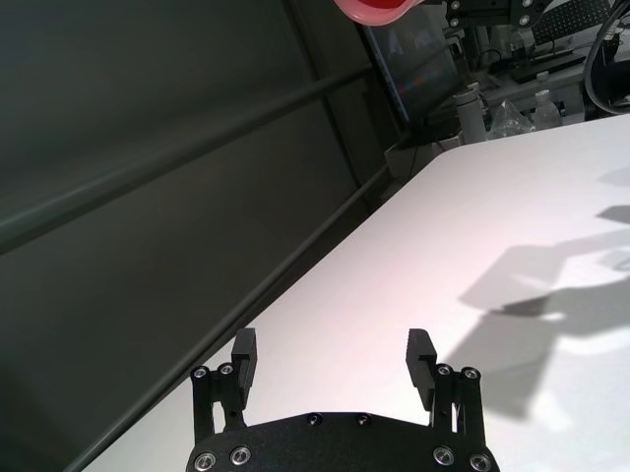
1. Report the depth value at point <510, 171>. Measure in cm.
60.9
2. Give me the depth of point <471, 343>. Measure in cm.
31.8
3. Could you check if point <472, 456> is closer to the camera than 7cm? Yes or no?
No
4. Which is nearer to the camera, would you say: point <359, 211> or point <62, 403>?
point <62, 403>
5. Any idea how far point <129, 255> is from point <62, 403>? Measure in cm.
30.8
